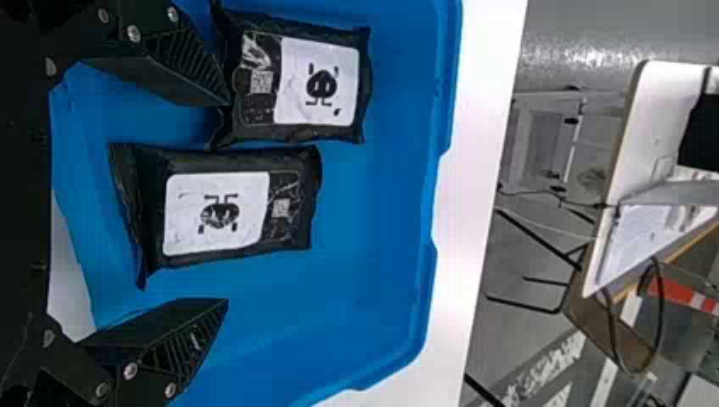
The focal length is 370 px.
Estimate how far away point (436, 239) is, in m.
0.438
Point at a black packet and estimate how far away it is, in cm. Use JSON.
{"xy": [217, 206], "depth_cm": 23.4}
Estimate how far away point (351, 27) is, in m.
0.280
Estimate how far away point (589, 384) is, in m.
4.100
